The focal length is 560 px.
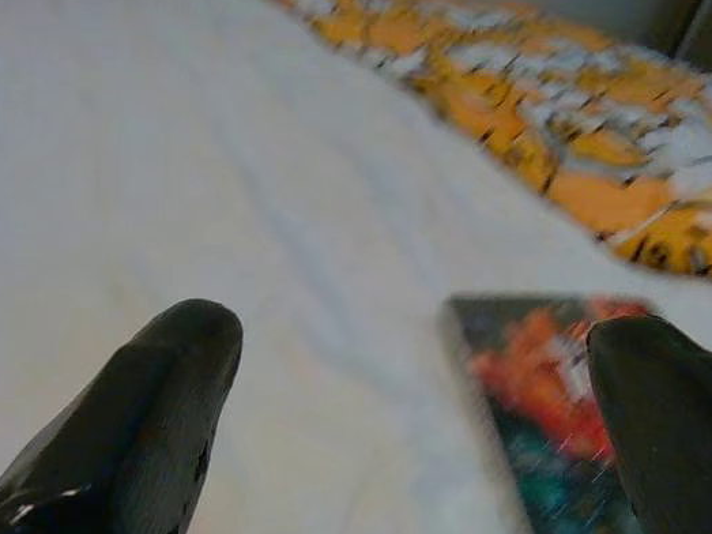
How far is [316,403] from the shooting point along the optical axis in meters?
0.26

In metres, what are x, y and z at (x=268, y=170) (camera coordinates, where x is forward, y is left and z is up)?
(0.452, 0.070, 0.077)

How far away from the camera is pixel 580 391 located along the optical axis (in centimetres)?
28.4

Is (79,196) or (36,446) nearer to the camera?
(36,446)

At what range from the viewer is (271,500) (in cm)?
21.9

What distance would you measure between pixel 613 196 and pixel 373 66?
38.2cm

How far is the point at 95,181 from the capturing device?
0.39 m

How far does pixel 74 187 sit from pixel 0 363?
0.542ft

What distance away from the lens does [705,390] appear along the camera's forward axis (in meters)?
0.07

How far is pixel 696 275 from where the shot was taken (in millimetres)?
436

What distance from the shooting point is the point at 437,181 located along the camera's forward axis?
494mm

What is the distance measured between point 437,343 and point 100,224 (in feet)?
0.73

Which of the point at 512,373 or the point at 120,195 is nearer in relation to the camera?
the point at 512,373

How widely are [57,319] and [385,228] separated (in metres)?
0.22

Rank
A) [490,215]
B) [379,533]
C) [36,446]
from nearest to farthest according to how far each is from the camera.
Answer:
[36,446], [379,533], [490,215]

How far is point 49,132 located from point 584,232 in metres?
0.44

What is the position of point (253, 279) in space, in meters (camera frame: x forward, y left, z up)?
(0.334, 0.061, -0.008)

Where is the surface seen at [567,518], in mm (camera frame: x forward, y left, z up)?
(227, -89, -106)

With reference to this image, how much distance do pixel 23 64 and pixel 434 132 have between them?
40.5cm

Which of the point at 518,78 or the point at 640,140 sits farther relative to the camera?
the point at 518,78

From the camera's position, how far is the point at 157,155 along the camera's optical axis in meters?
0.44

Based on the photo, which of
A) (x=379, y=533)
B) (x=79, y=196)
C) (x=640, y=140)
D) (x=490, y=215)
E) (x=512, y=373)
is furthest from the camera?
(x=640, y=140)

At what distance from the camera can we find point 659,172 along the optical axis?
57.7 centimetres
